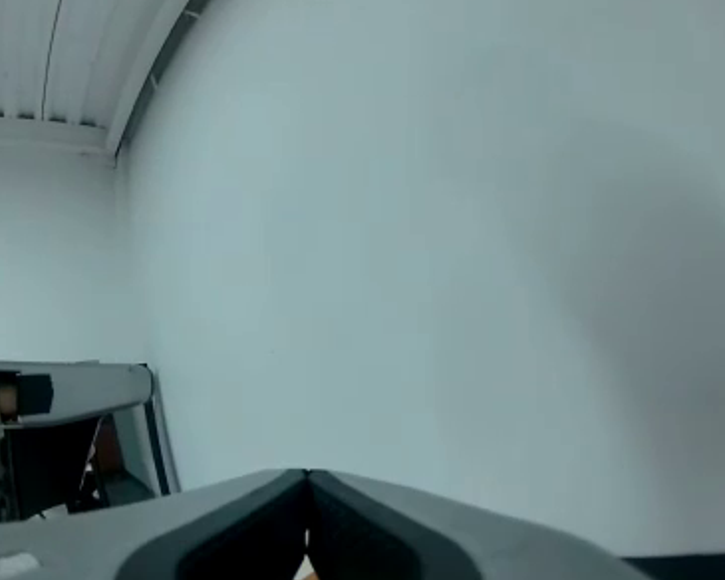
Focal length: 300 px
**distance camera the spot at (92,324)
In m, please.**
roughly 1.461 m

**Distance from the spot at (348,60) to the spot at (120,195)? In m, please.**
roughly 2.134 m

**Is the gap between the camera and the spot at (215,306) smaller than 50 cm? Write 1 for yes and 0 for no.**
0

